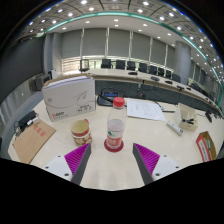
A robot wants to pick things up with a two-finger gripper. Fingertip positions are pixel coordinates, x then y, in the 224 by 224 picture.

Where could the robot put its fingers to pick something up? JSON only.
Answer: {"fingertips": [[108, 109], [127, 111]]}

